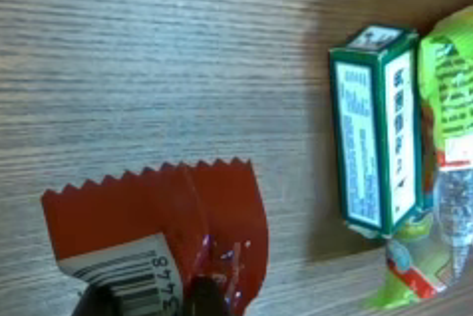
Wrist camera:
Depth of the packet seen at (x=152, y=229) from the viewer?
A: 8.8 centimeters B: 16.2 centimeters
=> A
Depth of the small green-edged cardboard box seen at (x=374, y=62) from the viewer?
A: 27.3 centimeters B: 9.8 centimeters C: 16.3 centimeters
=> A
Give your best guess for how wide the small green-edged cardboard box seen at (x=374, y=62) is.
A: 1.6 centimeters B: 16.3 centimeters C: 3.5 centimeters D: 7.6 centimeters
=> C
